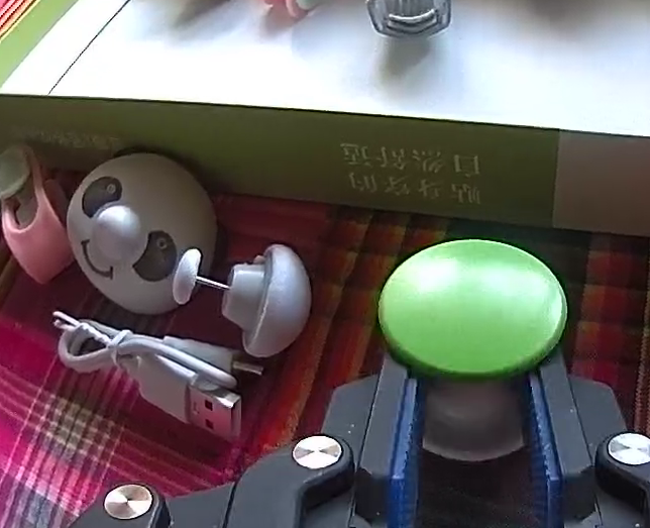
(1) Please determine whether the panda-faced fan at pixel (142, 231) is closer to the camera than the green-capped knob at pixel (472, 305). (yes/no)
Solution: No
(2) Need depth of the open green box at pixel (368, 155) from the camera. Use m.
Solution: About 0.14 metres from the camera.
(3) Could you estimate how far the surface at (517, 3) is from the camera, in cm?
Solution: About 20 centimetres.
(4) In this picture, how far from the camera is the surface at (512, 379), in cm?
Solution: Estimated at 10 centimetres.
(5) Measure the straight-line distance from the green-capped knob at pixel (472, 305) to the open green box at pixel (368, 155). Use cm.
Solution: Just about 5 centimetres.
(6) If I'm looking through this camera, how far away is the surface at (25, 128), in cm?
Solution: The surface at (25, 128) sits about 19 centimetres away.
